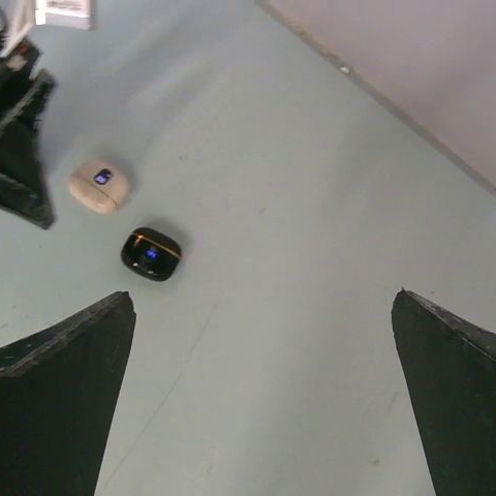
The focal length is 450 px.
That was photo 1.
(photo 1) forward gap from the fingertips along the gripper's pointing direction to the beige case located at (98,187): 24.2 centimetres
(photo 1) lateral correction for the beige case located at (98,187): Left
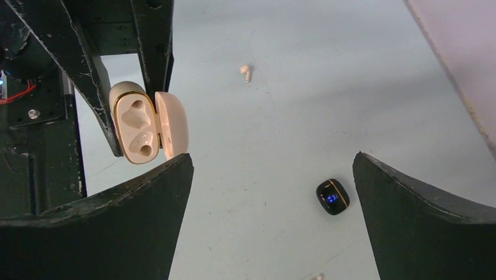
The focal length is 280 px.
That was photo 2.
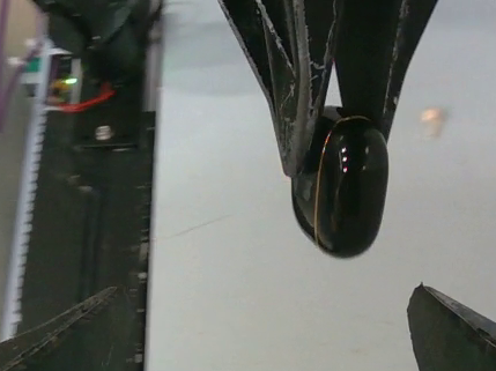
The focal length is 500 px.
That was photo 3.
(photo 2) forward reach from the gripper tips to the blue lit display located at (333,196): 10.8 centimetres
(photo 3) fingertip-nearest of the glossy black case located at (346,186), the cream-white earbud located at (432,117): The glossy black case
